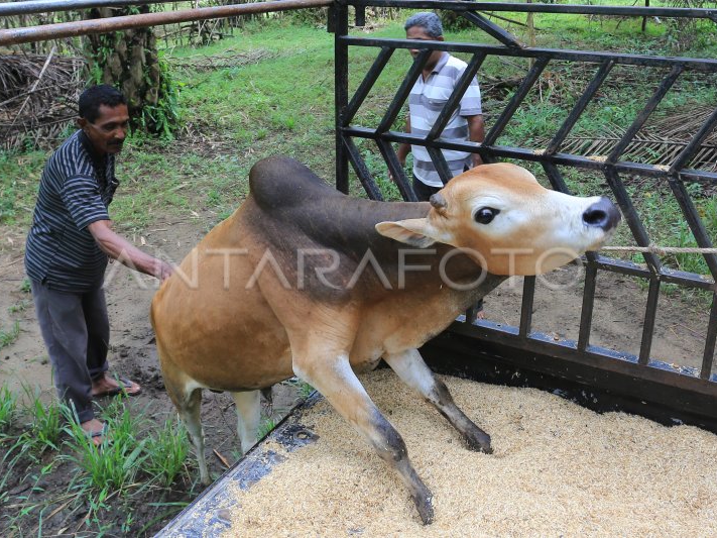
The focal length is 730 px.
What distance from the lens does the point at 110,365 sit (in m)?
4.43

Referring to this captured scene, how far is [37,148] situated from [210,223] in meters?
2.74

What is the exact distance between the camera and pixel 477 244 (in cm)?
212

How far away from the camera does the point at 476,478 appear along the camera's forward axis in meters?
2.39

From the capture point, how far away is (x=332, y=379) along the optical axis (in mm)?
2286

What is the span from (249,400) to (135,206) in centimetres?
385

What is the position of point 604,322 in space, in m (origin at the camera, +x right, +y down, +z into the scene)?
(1.51, 0.33, 4.55)

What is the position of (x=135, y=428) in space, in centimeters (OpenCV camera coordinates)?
(-112, 80, 366)

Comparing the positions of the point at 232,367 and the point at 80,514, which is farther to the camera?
the point at 80,514

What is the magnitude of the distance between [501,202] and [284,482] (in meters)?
1.11

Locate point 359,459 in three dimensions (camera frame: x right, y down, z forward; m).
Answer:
(0.00, 0.64, 2.48)

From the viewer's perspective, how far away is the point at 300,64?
10.5 m

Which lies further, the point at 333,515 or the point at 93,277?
the point at 93,277

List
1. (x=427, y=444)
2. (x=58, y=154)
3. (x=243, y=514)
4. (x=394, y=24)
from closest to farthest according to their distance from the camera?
1. (x=243, y=514)
2. (x=427, y=444)
3. (x=58, y=154)
4. (x=394, y=24)

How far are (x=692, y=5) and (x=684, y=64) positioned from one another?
9.84m

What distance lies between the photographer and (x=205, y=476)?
3.20 m

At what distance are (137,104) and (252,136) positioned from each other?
1.29 metres

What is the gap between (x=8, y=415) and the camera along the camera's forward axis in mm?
3668

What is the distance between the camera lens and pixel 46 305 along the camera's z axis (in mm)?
3589

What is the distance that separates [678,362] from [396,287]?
2.43m

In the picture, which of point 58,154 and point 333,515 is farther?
point 58,154

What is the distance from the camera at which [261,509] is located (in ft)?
7.28

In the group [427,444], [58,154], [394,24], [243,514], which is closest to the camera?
[243,514]
